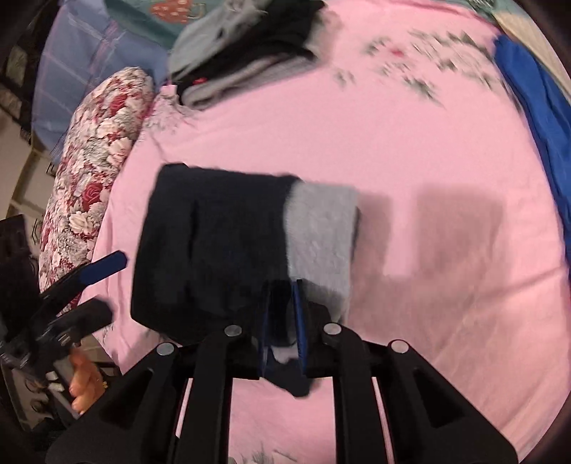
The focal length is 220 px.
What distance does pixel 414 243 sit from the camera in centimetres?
14.6

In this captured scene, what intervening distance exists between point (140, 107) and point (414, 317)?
76.3 cm

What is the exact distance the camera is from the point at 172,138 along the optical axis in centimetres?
37.5

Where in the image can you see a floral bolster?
(96, 161)

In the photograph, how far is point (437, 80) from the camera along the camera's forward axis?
172mm

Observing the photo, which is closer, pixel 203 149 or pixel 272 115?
pixel 272 115

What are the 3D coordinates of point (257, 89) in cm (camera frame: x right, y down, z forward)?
(-4.2, -23.4, 30.1)

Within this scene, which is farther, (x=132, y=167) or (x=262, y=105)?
(x=132, y=167)

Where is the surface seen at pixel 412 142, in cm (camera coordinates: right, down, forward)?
(12.5, -8.7, 17.2)

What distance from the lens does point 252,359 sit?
0.214 feet

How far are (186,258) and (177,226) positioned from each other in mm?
32

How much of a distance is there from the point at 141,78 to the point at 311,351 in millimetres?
772

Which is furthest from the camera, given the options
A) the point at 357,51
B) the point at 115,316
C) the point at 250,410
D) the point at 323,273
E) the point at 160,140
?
the point at 160,140

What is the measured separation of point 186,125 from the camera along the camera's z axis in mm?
363

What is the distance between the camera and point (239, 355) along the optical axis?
0.067 metres

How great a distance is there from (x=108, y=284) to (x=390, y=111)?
0.527 metres

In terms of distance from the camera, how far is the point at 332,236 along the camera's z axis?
0.113 m

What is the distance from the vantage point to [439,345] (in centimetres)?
11.1
